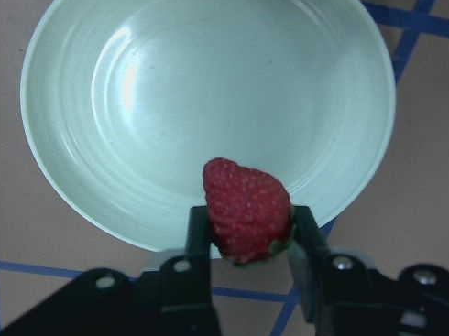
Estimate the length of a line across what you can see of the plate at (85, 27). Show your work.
Actual size ≈ 18.7 cm
Opposite edges: (21, 115), (389, 58)
Size in the image = sqrt((389 - 21)^2 + (115 - 58)^2) = 372 px
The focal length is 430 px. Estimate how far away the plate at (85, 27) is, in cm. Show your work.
Depth = focal length * actual size / size in the image = 430 * 18.7 / 372 = 21.6 cm
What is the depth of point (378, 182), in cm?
28.2
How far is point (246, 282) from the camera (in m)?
0.333
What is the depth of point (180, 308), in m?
0.086
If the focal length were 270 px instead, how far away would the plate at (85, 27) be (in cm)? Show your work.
Depth = focal length * actual size / size in the image = 270 * 18.7 / 372 = 13.6 cm
